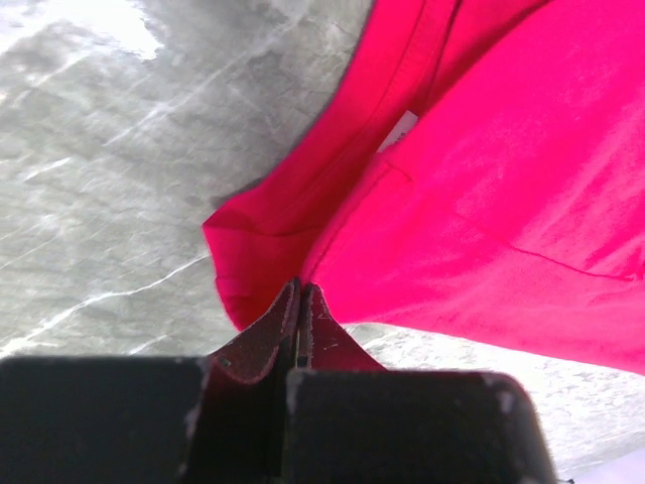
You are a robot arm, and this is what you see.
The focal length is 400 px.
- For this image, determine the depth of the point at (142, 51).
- 12.4 centimetres.
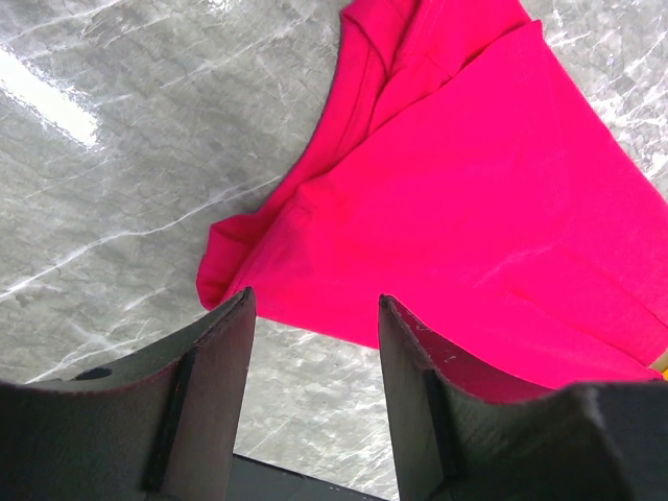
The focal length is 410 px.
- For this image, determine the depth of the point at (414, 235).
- 30.3 centimetres.
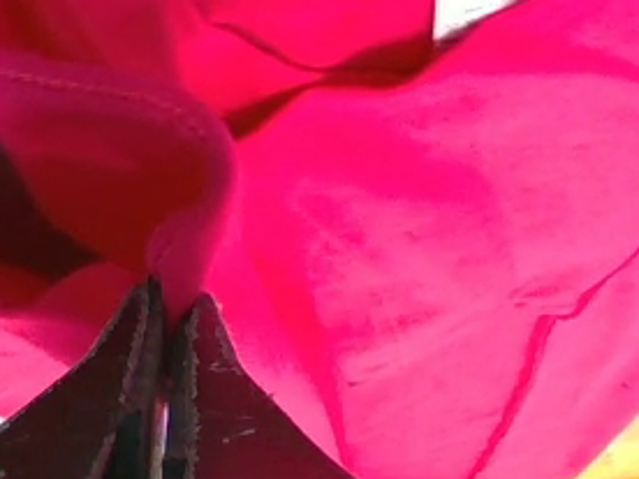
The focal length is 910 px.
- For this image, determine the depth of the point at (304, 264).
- 26.2 centimetres.
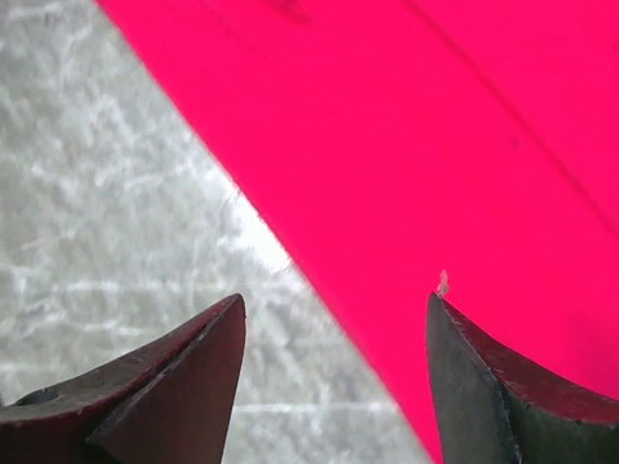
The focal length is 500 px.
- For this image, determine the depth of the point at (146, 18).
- 34.5 centimetres.
